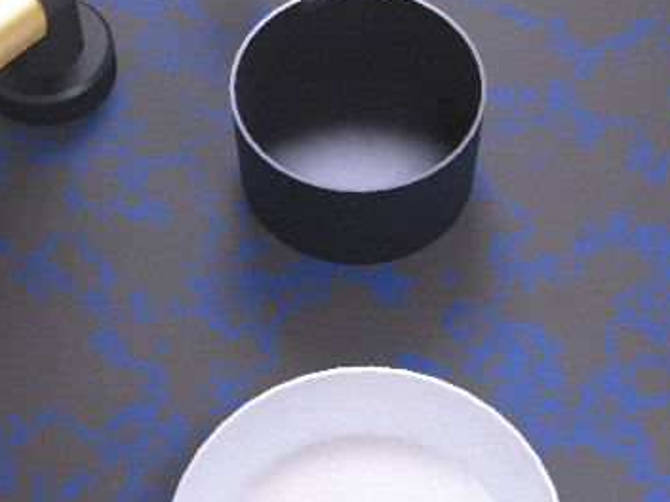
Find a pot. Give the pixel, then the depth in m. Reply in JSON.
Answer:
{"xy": [349, 101], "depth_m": 1.306}

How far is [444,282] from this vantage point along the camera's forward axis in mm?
1232

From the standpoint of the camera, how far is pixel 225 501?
113.7cm

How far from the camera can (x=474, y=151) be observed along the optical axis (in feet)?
3.98

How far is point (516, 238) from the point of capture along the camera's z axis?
125.0 centimetres

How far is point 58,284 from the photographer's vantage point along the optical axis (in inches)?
48.55

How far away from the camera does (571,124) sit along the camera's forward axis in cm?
130.0

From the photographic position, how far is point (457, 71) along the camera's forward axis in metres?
1.26
